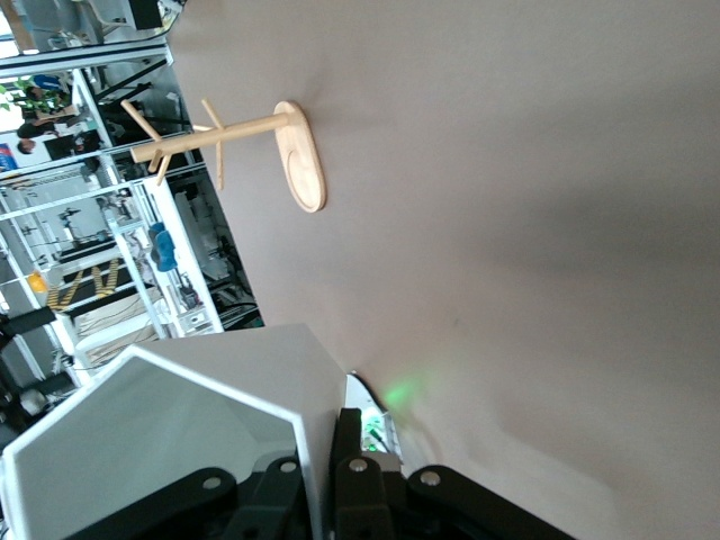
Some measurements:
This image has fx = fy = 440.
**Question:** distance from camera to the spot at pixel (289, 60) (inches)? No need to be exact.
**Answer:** Its depth is about 31 in.

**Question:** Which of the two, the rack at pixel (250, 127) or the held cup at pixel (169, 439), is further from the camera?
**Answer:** It's the rack.

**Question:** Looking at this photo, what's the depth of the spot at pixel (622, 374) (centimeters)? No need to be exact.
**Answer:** Roughly 47 cm.

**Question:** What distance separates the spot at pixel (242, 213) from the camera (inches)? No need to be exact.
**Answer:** It's about 55 in away.

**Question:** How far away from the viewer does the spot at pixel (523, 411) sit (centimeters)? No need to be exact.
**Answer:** 63 cm, roughly.

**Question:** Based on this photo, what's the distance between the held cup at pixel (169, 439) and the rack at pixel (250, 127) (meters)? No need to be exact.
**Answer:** It's about 0.74 m.

